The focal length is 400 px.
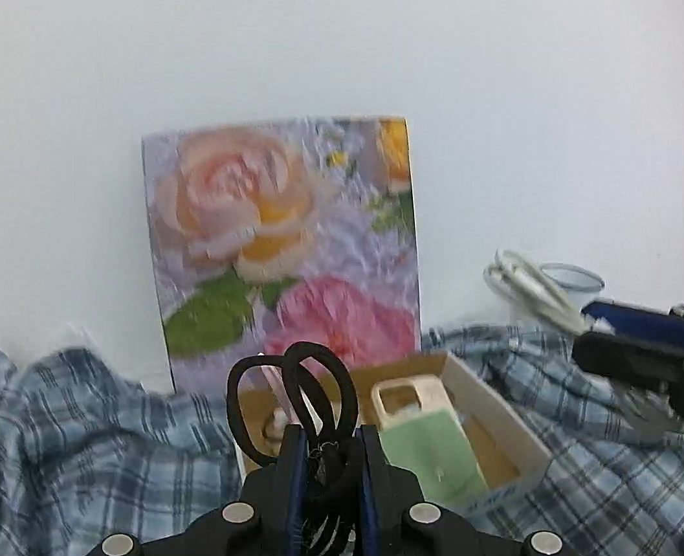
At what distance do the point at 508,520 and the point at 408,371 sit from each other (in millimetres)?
195

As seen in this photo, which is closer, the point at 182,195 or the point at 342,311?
the point at 182,195

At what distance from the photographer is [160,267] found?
39.2 centimetres

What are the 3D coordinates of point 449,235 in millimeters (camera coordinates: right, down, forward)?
(151, -63, 548)

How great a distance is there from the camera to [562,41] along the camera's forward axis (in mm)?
505

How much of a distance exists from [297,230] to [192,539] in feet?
1.24

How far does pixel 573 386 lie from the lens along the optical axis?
15.09 inches

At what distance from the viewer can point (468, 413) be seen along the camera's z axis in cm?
38.4

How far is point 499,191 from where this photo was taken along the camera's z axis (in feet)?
1.81

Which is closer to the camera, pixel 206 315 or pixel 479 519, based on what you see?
pixel 479 519

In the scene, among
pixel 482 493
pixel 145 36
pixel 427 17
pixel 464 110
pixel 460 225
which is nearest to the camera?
pixel 482 493

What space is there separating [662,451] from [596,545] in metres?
0.17

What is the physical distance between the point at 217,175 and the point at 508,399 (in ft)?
1.29

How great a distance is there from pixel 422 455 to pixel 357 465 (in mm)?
221

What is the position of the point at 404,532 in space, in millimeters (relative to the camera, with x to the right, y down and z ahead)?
(14, 53, 70)

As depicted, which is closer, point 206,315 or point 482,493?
point 482,493

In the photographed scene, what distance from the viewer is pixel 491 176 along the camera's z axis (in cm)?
54.0

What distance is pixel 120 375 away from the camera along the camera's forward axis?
1.480 ft

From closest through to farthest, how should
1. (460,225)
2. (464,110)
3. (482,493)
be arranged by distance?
(482,493)
(464,110)
(460,225)

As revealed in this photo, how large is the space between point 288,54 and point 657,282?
0.98 metres

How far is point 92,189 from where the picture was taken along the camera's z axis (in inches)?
14.87

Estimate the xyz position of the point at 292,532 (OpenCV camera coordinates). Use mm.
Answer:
(-10, 53, 71)

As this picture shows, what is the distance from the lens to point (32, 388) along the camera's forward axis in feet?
0.94
